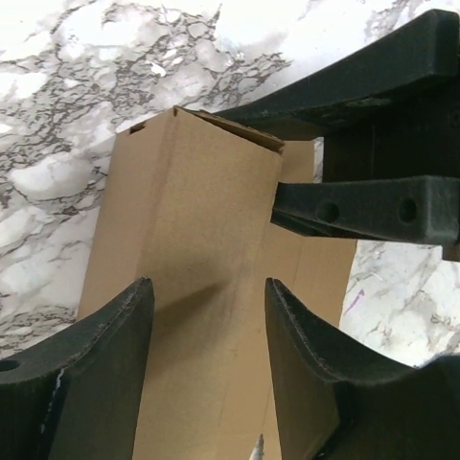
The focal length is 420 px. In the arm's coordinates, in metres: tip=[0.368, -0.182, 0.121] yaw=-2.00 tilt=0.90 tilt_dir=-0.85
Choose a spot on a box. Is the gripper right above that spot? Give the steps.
Box: pixel (186, 234)
Going straight down, the gripper lands at: (196, 282)
Error right in the picture ≈ -0.004 m
Error up in the picture ≈ 0.019 m
Picture right, in the arm's axes = (cos(yaw), sin(yaw)) = (cos(-2.00), sin(-2.00)) = (-0.416, -0.909)
Picture up, in the arm's axes = (-sin(yaw), cos(yaw)) = (0.909, -0.416)
Move = error right × picture right + error up × picture up = -0.004 × (-0.416, -0.909) + 0.019 × (0.909, -0.416) = (0.019, -0.004) m
New position = tip + move = (0.368, -0.182) + (0.019, -0.004) = (0.387, -0.186) m
Distance to move = √(0.019² + (-0.004)²) = 0.019 m
Lined up (within 0.02 m)? 0.019 < 0.02, so yes
